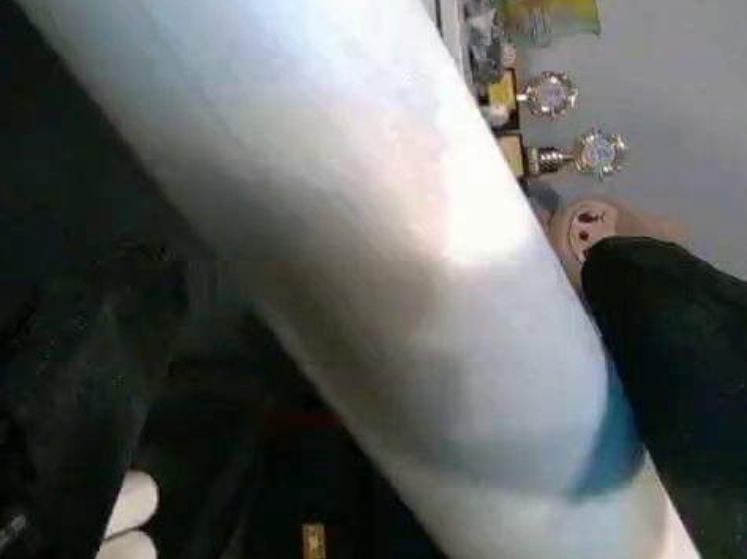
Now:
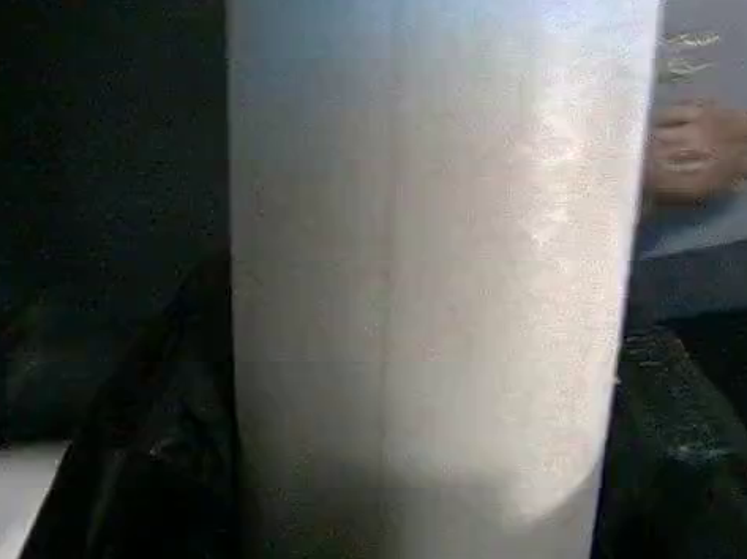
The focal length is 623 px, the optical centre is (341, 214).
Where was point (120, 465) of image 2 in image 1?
on the gripper
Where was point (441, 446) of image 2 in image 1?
out of view
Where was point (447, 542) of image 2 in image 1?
out of view
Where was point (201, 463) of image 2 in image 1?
on the gripper
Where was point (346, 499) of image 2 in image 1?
out of view
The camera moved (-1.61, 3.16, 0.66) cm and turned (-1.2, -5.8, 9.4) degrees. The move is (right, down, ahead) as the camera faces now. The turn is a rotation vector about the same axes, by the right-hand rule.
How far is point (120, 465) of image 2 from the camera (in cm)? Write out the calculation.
Match in image 1: it moves with the camera, so can't triangulate
Estimated depth ≈ 6.0 cm
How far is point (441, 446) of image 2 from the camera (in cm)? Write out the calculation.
Match in image 1: out of view, so can't triangulate
Estimated depth ≈ 6.5 cm
